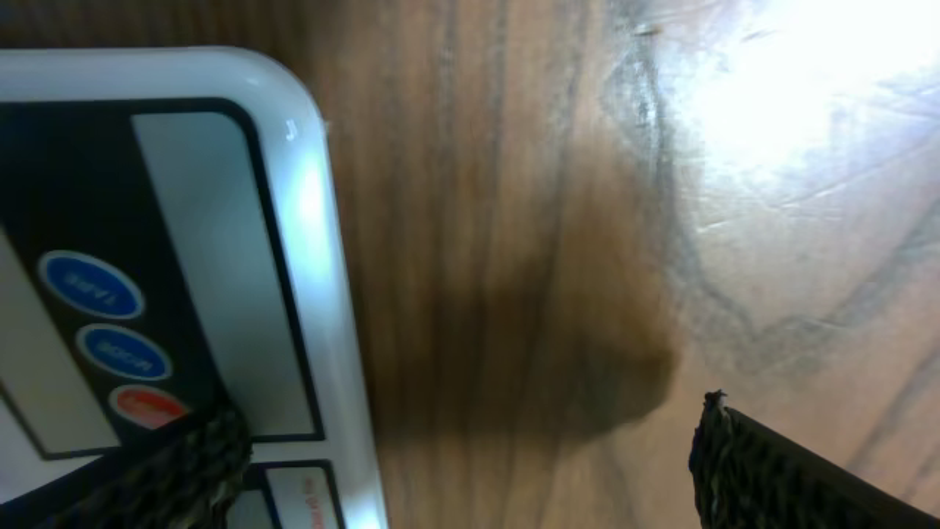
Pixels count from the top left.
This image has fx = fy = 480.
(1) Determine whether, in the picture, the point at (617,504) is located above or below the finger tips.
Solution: below
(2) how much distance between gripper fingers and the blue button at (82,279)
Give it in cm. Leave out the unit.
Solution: 7.2
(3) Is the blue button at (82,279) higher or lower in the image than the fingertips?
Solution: higher
